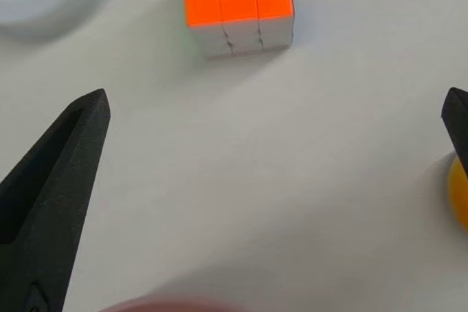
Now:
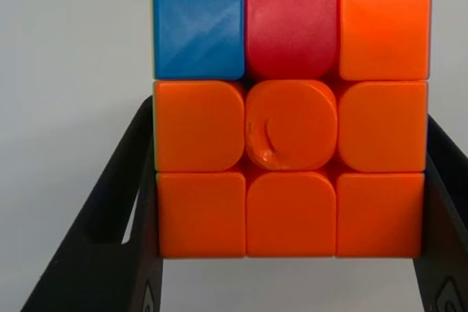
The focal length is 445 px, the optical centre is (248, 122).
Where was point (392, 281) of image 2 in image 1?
[192, 247]
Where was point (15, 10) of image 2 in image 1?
out of view
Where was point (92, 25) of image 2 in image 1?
out of view
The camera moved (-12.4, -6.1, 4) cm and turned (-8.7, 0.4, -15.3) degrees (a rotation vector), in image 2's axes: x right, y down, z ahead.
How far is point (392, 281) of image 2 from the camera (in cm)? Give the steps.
Same point in image 1: (192, 247)
Lens distortion: small
Without the rotation = (192, 247) rotated by (8.7, -0.4, 15.3) degrees = (169, 159)
Parallax in x = 169 − 392 = -223 px
Pixels from centre = 169 − 248 = -79 px
Depth = (focal length × move right − pixels from centre × move ahead) ÷ parallax = (445 × (-12.4) − (-79) × 4) ÷ (-223) = (-5518 − (-316)) ÷ (-223) = -5202 ÷ (-223) = 23.3 cm
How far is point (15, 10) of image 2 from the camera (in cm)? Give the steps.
Same point in image 1: out of view, so can't triangulate
Estimated depth ≈ 24.1 cm
